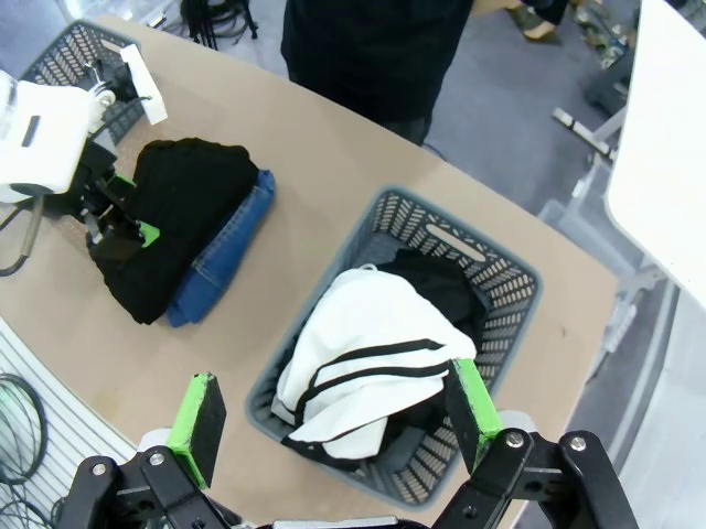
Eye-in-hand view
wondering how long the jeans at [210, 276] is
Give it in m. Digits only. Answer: 0.237
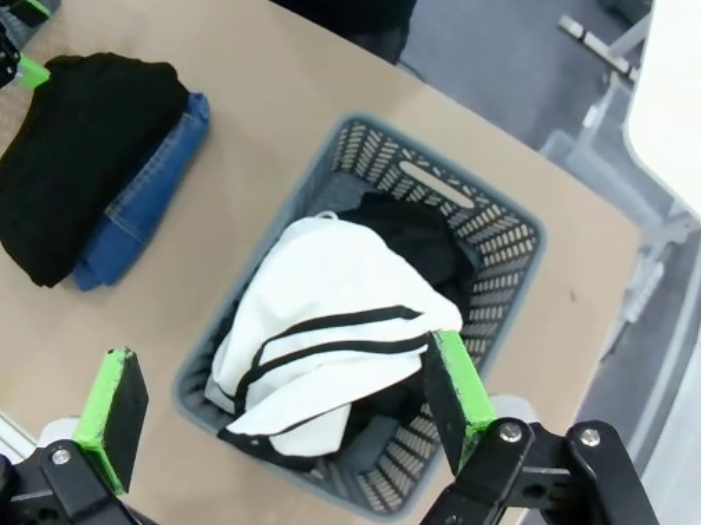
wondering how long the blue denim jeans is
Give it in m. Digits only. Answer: 0.236
